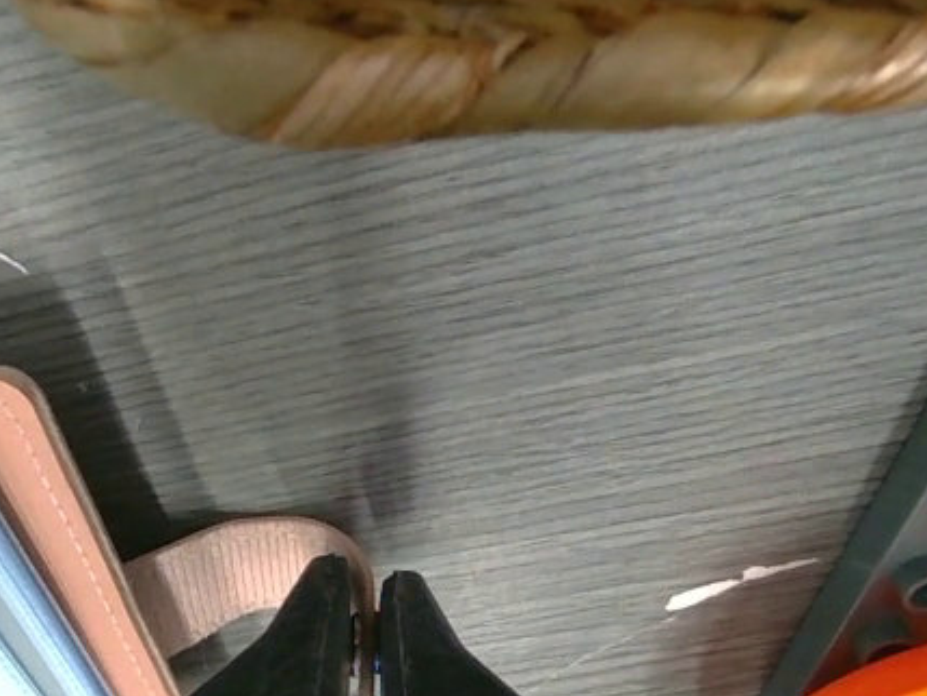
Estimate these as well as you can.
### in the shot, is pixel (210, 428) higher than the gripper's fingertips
Yes.

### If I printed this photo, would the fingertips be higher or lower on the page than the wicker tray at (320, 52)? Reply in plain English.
In the photo, the fingertips appear lower than the wicker tray at (320, 52).

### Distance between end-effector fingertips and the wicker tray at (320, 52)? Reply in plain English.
About 4.4 inches.

